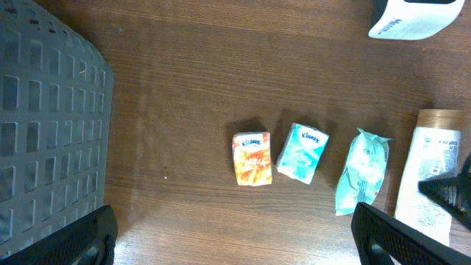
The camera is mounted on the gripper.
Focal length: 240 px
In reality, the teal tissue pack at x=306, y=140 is 53 millimeters wide.
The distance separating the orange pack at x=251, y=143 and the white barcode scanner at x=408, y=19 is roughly 257 millimeters.
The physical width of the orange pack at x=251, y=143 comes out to 54 millimeters.
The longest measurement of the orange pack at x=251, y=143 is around 79 millimeters.
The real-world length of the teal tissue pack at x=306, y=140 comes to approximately 78 millimeters.
